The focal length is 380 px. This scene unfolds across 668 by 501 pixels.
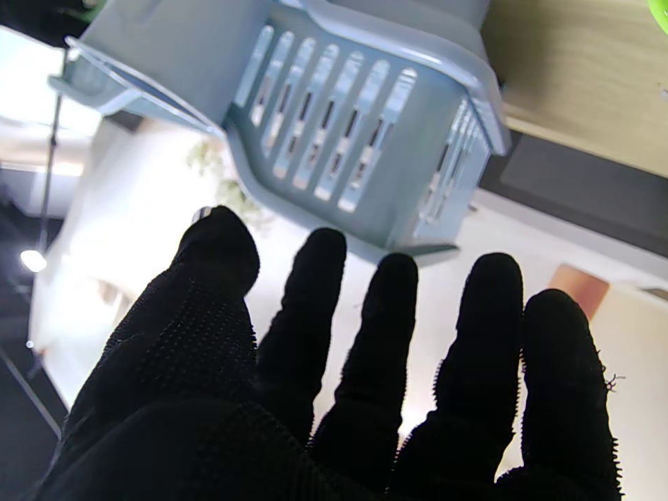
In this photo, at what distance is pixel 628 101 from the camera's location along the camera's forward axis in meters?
0.315

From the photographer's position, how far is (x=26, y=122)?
2.648 m

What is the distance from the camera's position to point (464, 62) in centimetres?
22.6

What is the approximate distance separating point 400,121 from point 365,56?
0.053 m

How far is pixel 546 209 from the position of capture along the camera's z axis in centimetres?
57.6

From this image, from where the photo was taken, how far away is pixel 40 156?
2881 millimetres

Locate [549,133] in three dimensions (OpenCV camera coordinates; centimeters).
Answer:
(28.9, -15.6, 50.7)

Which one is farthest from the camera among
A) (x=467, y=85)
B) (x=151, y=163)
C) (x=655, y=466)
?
(x=151, y=163)

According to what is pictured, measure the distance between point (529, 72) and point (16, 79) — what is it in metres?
3.164

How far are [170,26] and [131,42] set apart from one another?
27mm

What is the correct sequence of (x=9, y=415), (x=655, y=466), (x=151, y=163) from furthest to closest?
1. (x=9, y=415)
2. (x=151, y=163)
3. (x=655, y=466)

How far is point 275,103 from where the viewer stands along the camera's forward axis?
0.289 meters

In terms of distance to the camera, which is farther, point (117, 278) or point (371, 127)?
point (117, 278)

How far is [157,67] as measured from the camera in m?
0.252

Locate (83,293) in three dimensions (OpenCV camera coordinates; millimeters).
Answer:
(-789, 138, 1204)

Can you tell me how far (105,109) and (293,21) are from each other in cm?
20.7

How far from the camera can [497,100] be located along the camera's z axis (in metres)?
0.284

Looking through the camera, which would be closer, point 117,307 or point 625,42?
point 625,42

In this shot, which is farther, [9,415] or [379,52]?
[9,415]

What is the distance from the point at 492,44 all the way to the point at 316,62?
0.167 meters

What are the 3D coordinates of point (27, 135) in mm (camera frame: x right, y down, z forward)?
(-2164, -811, 2712)

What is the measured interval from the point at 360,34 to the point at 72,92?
306 millimetres

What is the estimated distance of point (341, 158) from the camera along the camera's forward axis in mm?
268
